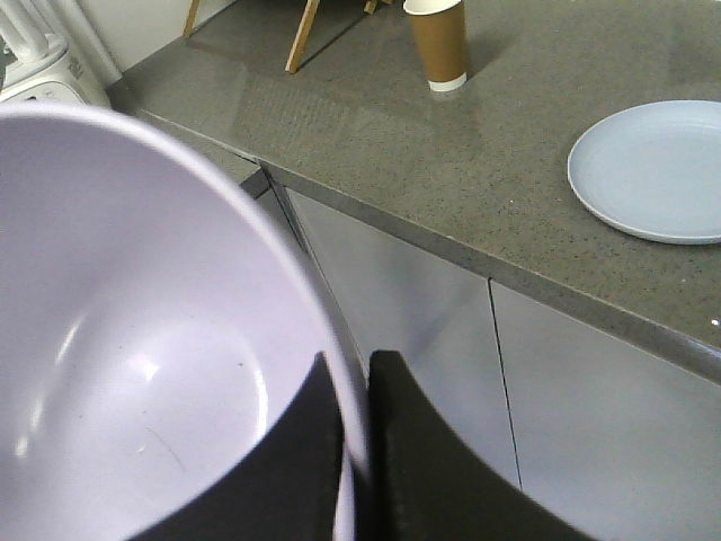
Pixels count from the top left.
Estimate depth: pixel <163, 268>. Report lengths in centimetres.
15.8
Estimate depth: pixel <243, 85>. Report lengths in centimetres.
105.8
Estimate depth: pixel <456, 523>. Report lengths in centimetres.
6.0
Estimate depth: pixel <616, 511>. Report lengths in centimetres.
84.5
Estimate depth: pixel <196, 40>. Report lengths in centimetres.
129.2
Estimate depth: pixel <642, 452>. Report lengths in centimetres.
67.7
